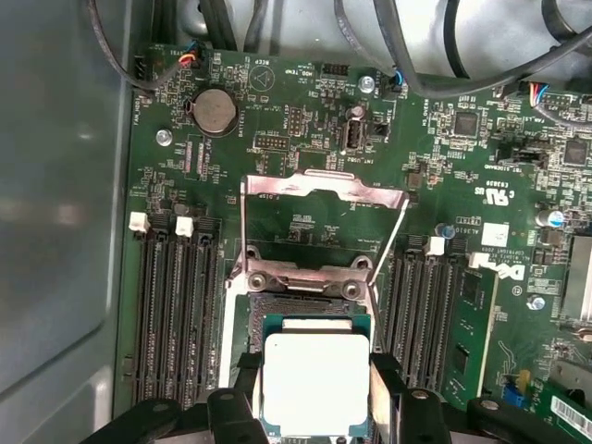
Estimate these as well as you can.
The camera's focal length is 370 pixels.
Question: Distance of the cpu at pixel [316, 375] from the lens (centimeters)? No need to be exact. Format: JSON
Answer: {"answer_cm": 14}

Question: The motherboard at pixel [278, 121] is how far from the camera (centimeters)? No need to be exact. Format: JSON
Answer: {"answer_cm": 18}

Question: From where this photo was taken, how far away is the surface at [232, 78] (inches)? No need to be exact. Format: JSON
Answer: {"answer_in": 7}

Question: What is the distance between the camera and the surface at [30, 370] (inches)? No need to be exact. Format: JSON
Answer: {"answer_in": 5}

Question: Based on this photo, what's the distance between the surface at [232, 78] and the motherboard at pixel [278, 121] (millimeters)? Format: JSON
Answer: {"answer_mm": 30}

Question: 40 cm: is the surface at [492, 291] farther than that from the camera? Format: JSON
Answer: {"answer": false}

